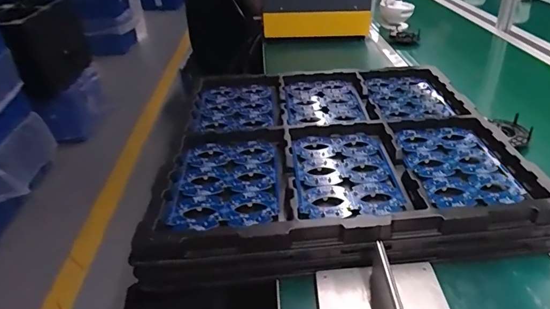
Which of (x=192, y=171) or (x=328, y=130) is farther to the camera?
(x=328, y=130)

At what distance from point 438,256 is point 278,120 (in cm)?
36.0

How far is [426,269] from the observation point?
0.471 metres

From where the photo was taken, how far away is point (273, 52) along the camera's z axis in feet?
4.085

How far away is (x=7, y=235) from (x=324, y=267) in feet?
5.339

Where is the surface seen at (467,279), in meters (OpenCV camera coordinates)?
(0.231, 0.150, 0.464)

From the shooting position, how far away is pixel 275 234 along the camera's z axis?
1.517 feet

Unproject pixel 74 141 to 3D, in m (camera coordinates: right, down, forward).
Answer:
(-0.947, -0.065, 2.069)

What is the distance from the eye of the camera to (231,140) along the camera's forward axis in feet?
2.216

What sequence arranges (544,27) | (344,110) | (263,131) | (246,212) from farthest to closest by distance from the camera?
(544,27) > (344,110) > (263,131) > (246,212)

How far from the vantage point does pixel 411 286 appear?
443 millimetres

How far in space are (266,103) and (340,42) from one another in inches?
22.87

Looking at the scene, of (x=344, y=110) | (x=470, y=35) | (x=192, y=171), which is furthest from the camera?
(x=470, y=35)

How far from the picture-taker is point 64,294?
1.482 m

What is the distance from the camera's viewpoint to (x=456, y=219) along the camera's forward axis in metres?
0.460

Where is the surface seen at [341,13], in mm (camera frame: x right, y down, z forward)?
(202, -429, 1208)

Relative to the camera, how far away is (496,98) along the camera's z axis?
1.451m

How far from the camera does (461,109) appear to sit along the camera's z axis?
2.344ft

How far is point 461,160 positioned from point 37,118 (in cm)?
184.4

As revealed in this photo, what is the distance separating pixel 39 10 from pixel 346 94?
5.648 feet

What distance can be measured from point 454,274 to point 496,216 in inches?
3.40

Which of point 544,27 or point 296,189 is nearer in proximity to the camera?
point 296,189

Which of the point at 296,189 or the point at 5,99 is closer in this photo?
the point at 296,189
